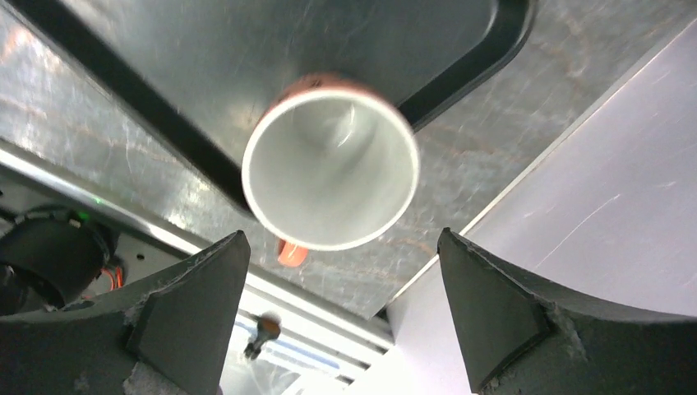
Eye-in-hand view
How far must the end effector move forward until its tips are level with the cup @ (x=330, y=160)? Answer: Approximately 0.107 meters.
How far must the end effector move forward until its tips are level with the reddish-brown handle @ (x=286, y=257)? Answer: Approximately 0.026 meters.
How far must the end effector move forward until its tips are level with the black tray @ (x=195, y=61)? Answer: Approximately 0.131 meters.
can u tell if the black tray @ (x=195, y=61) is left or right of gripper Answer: For the black tray @ (x=195, y=61), it's left.
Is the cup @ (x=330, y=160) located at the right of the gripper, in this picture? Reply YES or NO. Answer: NO.
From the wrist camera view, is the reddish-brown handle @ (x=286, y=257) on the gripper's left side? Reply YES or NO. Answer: YES.
